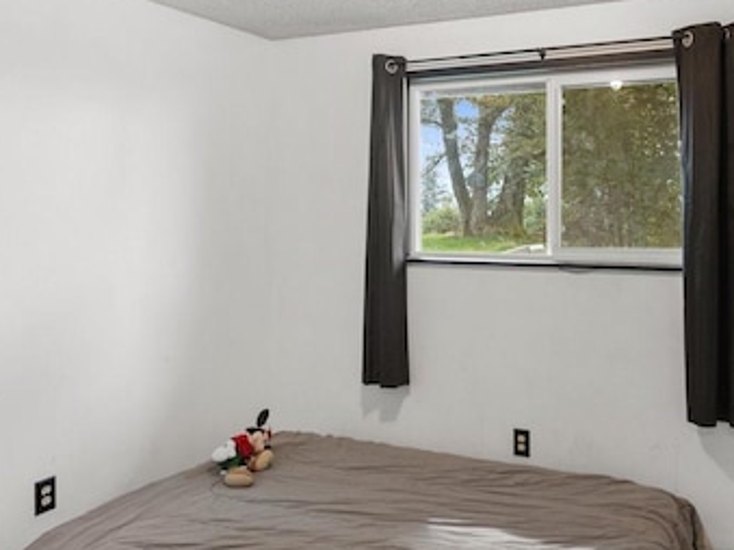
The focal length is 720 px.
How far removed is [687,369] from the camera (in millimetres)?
2759

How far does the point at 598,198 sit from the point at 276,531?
1.85m

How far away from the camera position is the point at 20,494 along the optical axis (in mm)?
2981

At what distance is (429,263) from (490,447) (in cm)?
90

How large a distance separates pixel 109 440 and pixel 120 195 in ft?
3.32

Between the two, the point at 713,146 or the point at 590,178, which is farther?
the point at 590,178

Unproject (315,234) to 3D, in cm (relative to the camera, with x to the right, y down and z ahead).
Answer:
(-25, -22, 384)

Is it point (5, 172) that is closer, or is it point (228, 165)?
point (5, 172)

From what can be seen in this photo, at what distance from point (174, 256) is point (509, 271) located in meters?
1.54

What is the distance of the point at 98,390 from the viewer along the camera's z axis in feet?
10.6

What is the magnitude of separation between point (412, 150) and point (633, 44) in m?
1.22

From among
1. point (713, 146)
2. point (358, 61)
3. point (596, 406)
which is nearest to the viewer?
point (713, 146)

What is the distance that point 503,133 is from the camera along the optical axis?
337 cm

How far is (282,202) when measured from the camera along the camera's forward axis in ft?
13.0

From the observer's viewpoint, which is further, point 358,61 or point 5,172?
point 358,61

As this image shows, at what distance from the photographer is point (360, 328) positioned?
12.2ft

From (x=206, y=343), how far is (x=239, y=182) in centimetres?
80

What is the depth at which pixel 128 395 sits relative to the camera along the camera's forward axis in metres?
3.33

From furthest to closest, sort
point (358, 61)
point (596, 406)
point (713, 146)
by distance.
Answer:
point (358, 61), point (596, 406), point (713, 146)

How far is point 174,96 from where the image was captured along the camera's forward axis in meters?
3.43

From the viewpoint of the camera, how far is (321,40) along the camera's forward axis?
377cm

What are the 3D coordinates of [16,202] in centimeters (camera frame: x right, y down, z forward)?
(-125, -28, 288)

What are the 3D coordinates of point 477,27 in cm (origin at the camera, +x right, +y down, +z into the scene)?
(52, -117, 328)
